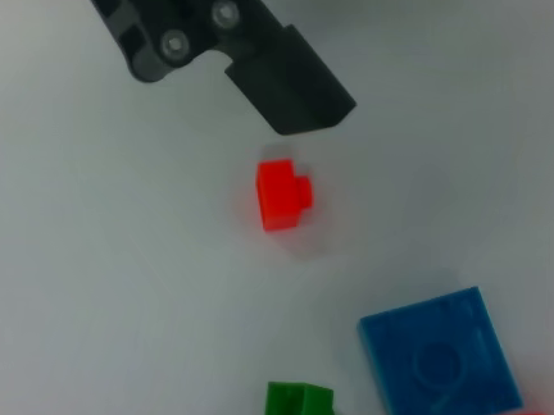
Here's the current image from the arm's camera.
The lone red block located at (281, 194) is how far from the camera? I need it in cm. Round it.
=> Depth: 21 cm.
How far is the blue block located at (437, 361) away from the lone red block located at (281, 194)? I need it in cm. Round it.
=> Best guess: 6 cm.
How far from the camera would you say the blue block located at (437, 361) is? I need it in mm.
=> About 198 mm.
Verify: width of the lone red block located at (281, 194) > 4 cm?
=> no
